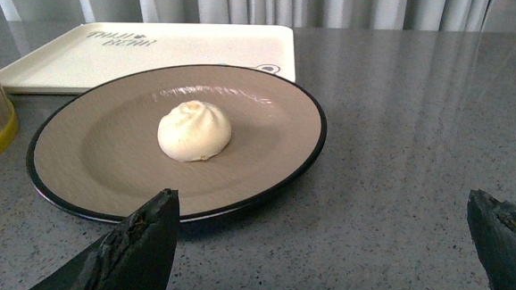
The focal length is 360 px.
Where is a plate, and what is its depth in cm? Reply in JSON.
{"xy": [98, 164], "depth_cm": 26.6}
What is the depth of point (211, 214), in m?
0.21
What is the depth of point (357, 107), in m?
0.42
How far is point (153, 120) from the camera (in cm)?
32.9
